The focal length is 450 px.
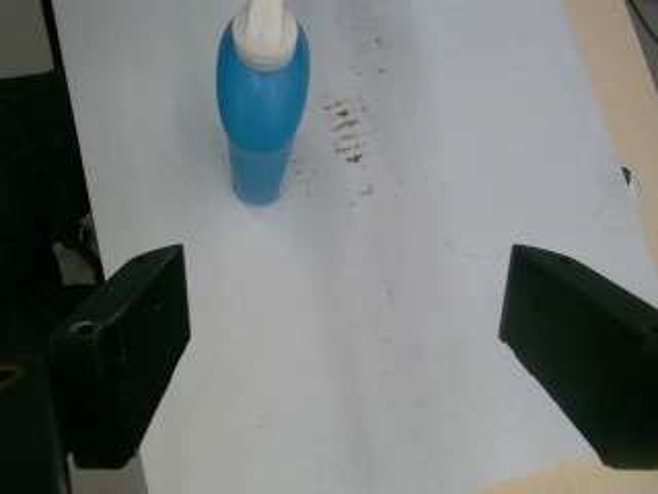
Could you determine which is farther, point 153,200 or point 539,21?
point 539,21

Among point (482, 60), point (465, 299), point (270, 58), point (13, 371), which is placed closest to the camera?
point (13, 371)

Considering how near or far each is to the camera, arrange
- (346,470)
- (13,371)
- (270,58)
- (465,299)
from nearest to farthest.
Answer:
(13,371) < (270,58) < (346,470) < (465,299)

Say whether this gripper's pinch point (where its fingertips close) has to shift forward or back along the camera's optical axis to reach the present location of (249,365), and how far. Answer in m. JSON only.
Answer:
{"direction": "forward", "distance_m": 0.268}

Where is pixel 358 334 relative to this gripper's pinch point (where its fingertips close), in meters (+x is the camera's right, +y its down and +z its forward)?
(0.023, 0.071, 0.287)

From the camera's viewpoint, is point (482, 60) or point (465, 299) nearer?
point (465, 299)

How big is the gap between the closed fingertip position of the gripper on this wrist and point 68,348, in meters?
0.065

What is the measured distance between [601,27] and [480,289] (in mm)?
334

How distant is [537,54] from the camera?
46.9cm

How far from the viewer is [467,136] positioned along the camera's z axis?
0.442 m

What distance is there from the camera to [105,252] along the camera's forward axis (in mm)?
374

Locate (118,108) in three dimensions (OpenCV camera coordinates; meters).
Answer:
(-0.191, -0.126, 0.392)

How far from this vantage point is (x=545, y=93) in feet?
1.519

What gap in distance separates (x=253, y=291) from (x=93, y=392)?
327 mm

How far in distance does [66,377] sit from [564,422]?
459 mm

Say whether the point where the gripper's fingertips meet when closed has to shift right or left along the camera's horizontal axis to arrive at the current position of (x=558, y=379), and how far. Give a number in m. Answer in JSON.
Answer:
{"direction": "right", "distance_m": 0.042}

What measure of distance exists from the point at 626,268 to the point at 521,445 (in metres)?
0.200

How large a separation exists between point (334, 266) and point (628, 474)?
334 millimetres

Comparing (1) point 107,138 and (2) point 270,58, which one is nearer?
(2) point 270,58

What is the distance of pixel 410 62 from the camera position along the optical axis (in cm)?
44.3

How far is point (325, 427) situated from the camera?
0.384 metres

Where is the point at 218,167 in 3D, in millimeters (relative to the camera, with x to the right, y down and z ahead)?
(-100, -72, 399)

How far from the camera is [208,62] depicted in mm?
411

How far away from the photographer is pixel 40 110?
0.472m

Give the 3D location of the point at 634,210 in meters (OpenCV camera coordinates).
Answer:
(0.303, -0.036, 0.460)

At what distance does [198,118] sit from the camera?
402 mm

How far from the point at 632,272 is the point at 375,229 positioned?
259 millimetres
